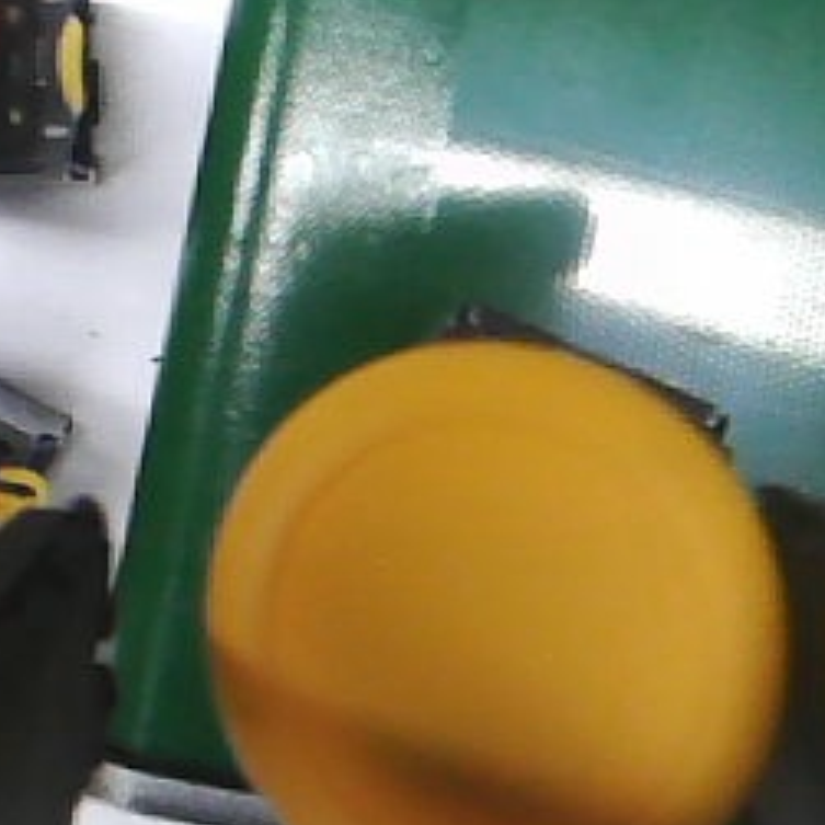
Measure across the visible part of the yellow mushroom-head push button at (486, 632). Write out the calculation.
True size ≈ 3.8 cm
Opposite edges: (208, 632), (787, 632)
Size in the image = 787 - 208 = 579 px
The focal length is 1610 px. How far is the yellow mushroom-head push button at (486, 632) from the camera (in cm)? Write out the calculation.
Depth = focal length × true size / size in the image = 1610 × 3.8 / 579 = 10.6 cm
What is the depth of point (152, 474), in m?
0.184
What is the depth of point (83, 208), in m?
0.252
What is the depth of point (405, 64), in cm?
18.2
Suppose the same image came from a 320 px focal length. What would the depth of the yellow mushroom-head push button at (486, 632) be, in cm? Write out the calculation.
Depth = focal length × true size / size in the image = 320 × 3.8 / 579 = 2.1 cm
